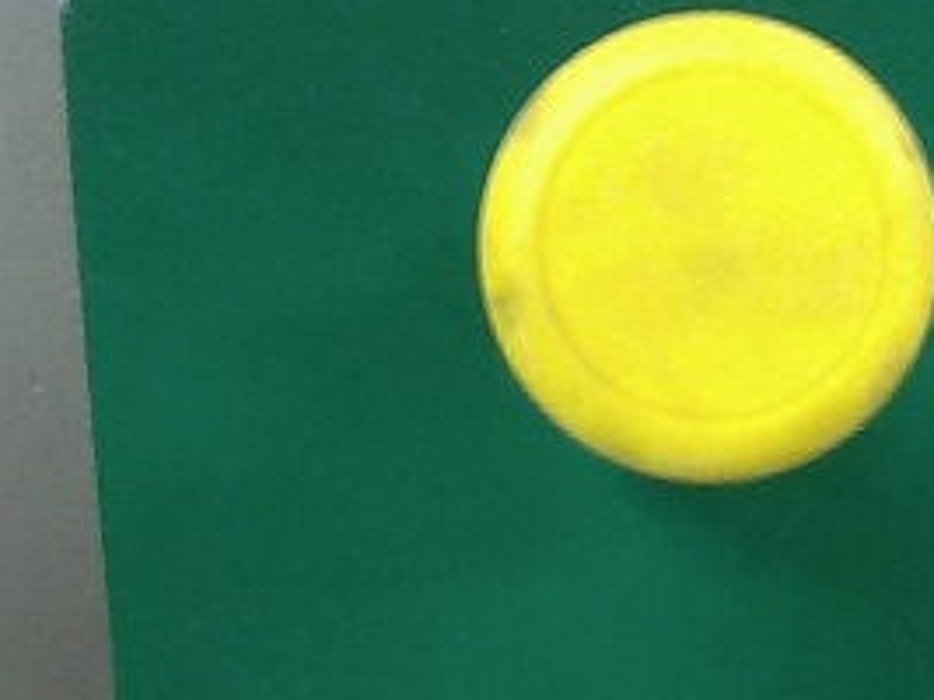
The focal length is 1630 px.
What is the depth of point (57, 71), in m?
0.269
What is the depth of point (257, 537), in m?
0.207
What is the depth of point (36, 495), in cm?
27.7
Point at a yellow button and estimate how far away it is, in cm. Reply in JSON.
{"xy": [711, 208], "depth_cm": 16.0}
